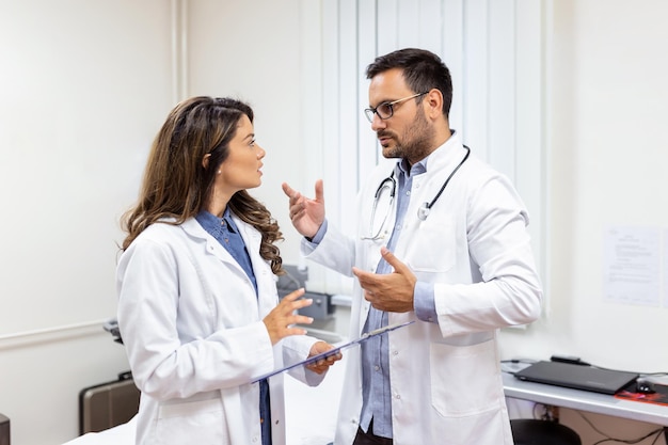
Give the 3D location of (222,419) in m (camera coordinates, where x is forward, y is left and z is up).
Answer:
(1.18, 0.22, -0.39)

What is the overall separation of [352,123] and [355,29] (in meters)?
0.42

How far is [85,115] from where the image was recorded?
9.82 ft

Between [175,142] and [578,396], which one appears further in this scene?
[578,396]

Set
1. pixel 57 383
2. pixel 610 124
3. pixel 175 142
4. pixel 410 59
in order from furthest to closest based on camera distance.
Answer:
pixel 57 383 → pixel 610 124 → pixel 410 59 → pixel 175 142

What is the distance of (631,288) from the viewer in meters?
2.14

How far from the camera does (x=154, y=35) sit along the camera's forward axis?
10.9 ft

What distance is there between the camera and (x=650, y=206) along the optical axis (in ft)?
6.87

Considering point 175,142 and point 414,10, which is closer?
point 175,142

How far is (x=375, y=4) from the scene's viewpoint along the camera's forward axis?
262 centimetres

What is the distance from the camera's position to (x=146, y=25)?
3295 mm

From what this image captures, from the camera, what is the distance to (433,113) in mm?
1613

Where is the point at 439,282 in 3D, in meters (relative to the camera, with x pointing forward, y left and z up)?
(1.43, -0.25, -0.14)

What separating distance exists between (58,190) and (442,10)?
1973 mm

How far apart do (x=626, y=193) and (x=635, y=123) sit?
251 mm

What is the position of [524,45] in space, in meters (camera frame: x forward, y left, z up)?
(2.26, -0.73, 0.68)

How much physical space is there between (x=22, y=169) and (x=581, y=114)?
2423 millimetres

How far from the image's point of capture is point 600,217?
2.18 metres

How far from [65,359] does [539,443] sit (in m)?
2.25

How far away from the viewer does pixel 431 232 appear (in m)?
1.45

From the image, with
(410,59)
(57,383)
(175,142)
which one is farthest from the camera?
(57,383)

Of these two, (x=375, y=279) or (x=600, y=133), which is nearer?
(x=375, y=279)

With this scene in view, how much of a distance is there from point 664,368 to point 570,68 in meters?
1.13
